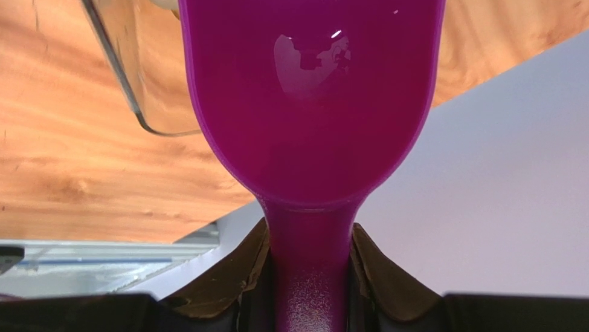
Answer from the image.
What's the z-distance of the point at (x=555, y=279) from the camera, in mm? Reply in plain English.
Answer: Along the camera's viewing axis, the point at (x=555, y=279) is 293 mm out.
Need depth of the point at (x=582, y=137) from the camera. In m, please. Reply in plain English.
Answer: From the lens, the point at (x=582, y=137) is about 0.28 m away.
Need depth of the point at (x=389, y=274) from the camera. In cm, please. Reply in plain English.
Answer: Looking through the camera, the point at (x=389, y=274) is about 8 cm away.
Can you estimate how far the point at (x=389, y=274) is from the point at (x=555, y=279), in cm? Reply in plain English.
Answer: Taking depth into account, the point at (x=555, y=279) and the point at (x=389, y=274) are 29 cm apart.
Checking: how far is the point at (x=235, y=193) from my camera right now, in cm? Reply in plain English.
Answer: In camera coordinates, the point at (x=235, y=193) has a depth of 37 cm.
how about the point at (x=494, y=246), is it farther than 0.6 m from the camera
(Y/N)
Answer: N
